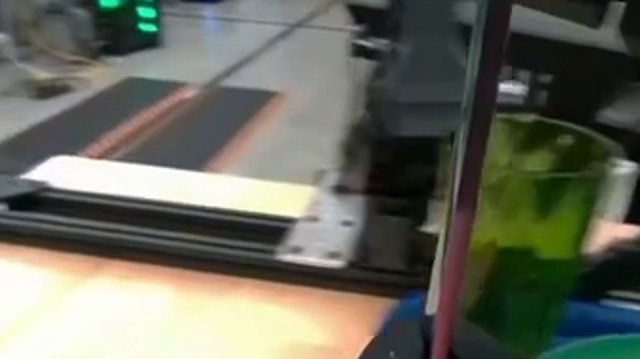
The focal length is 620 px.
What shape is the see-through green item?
Roughly cylindrical
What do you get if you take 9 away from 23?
Taking 9 away from 23 leaves 14.
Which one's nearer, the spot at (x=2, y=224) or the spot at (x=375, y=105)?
spot at (x=375, y=105)
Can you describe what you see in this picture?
A blurry view of a work area shows a pale tabletop edged by a black metal rail, a translucent green cup on the right, and a grey floor with dark mats beyond.
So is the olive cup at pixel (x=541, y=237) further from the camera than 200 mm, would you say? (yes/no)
Yes.
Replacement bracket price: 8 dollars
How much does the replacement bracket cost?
8 dollars
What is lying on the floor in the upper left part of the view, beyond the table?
Dark mats with reddish edges
